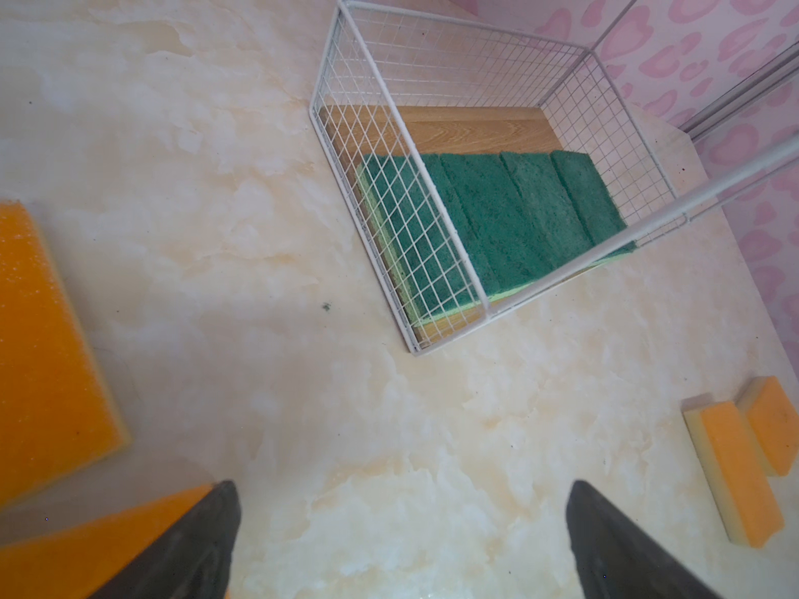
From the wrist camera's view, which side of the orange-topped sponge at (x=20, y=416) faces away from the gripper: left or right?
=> left
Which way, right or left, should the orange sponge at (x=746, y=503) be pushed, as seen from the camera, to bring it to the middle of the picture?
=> left
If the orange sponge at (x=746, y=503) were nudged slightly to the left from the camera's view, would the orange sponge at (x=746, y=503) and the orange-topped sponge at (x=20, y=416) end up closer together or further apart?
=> closer together
